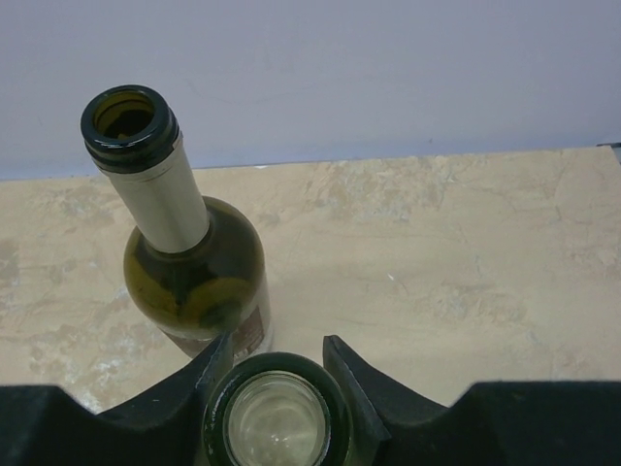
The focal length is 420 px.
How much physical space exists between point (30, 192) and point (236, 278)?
368mm

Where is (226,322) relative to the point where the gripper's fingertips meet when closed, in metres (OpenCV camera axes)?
(-0.033, 0.009, 0.072)

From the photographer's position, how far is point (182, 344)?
24.1 centimetres

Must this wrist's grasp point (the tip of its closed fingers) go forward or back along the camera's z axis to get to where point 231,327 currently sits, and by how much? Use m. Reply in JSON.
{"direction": "forward", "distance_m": 0.080}

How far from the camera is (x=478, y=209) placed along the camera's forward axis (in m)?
0.460

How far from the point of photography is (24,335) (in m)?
0.372

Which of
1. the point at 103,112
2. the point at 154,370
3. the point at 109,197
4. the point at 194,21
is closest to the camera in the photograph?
the point at 103,112

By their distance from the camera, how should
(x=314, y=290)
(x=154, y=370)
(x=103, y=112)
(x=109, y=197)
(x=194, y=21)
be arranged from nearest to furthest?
(x=103, y=112) → (x=194, y=21) → (x=154, y=370) → (x=314, y=290) → (x=109, y=197)

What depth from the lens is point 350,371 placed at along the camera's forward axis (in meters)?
0.101

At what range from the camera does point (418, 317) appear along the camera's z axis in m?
0.401

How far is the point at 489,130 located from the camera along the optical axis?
478 millimetres

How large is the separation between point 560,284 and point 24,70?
20.96 inches

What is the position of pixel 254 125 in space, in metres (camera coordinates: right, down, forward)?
(-0.058, -0.111, 0.436)

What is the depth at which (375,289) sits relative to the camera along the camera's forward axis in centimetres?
41.1

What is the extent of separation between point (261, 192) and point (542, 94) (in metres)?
0.305

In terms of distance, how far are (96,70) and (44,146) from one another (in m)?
0.124

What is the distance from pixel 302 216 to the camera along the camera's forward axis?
1.459 ft

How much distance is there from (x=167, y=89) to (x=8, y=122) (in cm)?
16.5

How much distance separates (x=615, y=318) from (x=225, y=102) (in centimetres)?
42.5

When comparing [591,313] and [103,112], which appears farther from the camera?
[591,313]

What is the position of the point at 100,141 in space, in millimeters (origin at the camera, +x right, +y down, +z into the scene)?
(-61, -26, 118)

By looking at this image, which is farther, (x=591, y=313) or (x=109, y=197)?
(x=109, y=197)

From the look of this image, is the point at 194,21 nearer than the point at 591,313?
Yes

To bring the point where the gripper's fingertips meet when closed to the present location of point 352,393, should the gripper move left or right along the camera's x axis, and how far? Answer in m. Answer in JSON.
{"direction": "right", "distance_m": 0.020}

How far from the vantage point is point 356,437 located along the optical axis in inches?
3.41

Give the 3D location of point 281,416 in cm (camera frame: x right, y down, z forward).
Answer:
(-0.6, 3.9, 9.0)

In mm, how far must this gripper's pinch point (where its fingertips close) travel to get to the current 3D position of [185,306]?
71
